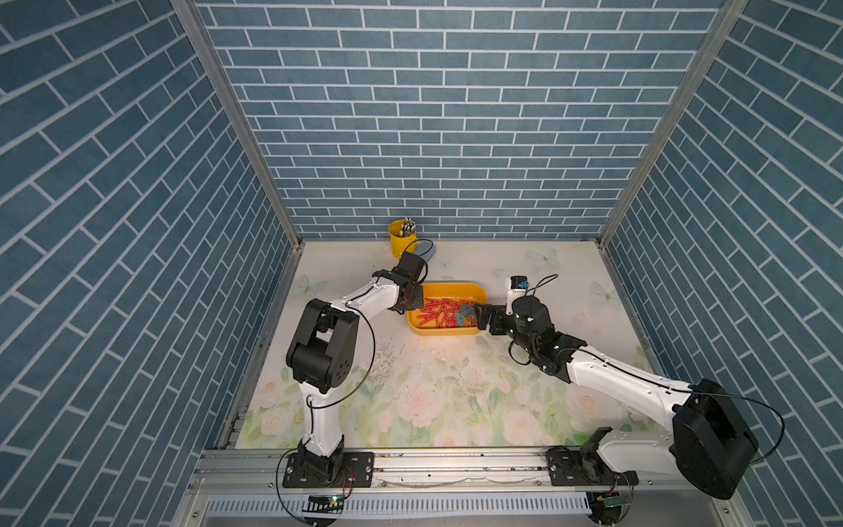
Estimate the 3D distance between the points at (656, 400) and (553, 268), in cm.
72.2
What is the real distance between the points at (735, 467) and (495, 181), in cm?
87.0
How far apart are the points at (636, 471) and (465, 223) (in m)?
0.872
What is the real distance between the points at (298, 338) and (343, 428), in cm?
40.0
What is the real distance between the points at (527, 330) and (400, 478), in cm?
45.5
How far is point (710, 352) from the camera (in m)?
0.786
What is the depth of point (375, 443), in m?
0.794
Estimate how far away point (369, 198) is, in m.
1.123
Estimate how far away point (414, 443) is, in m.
0.792
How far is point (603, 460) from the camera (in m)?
0.638
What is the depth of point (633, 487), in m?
0.715
